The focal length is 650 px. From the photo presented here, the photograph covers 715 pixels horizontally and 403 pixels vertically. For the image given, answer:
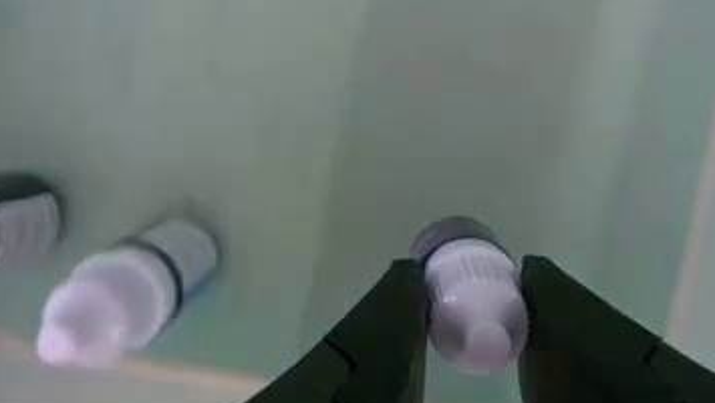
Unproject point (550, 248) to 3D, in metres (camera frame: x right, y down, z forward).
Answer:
(0.042, 0.010, 0.139)

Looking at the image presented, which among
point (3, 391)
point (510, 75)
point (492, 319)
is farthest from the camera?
point (3, 391)

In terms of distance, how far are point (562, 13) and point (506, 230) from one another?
0.047 m

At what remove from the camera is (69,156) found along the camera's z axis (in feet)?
0.477

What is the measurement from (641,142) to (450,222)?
1.75 inches

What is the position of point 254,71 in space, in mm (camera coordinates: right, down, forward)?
(-21, -27, 139)

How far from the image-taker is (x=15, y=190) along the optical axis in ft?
0.453

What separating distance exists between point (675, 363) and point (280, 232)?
3.61 inches

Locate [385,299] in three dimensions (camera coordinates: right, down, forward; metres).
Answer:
(0.004, 0.013, 0.088)

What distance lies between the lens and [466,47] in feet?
0.438

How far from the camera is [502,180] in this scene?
0.137 meters

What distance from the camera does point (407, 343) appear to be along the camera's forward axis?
0.244 ft

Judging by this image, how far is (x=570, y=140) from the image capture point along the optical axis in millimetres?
134

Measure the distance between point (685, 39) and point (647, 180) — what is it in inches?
1.20

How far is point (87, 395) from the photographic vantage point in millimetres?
156

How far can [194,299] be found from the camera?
0.148 metres

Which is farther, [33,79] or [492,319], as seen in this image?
[33,79]

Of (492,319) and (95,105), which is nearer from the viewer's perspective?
(492,319)

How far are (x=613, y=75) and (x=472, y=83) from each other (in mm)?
30

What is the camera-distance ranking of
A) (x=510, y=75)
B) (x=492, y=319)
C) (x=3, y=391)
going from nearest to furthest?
(x=492, y=319), (x=510, y=75), (x=3, y=391)

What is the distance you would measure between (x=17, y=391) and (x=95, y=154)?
5.9 centimetres

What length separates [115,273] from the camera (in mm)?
112
